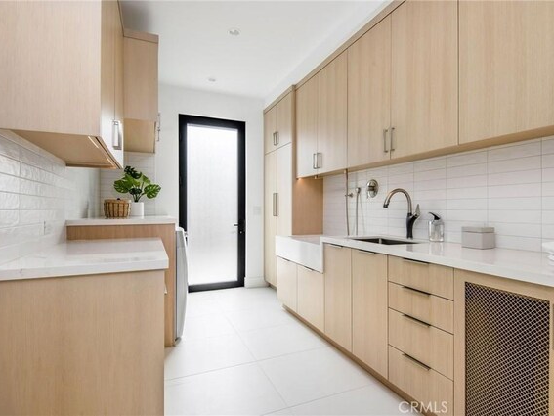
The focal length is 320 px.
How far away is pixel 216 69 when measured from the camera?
12.0 ft

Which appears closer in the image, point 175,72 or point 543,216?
point 543,216

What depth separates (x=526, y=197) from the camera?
1.69 m

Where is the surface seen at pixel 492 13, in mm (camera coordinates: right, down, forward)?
(1076, -968, 1530)

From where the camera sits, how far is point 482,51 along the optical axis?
5.23ft

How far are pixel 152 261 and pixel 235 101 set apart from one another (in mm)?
3631

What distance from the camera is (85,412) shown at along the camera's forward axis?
1157 mm

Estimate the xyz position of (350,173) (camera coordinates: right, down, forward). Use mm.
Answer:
(752, -349, 3195)

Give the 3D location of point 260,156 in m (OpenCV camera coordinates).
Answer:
(-0.23, -0.75, 4.55)

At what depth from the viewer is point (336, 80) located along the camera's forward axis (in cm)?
289

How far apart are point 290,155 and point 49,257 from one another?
2718 millimetres

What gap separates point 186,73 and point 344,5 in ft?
6.67

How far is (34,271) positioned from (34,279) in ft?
0.11

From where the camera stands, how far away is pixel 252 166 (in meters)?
4.51

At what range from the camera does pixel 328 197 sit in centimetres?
361

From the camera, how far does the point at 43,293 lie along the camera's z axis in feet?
3.68

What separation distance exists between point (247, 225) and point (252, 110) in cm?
166

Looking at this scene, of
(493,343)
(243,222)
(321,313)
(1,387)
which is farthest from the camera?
(243,222)

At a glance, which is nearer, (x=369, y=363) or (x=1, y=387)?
(x=1, y=387)

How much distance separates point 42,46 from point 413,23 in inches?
79.6

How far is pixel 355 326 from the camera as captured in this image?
2.20m

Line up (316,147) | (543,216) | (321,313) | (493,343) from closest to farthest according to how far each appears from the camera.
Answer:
(493,343) < (543,216) < (321,313) < (316,147)

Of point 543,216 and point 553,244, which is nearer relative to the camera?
point 553,244
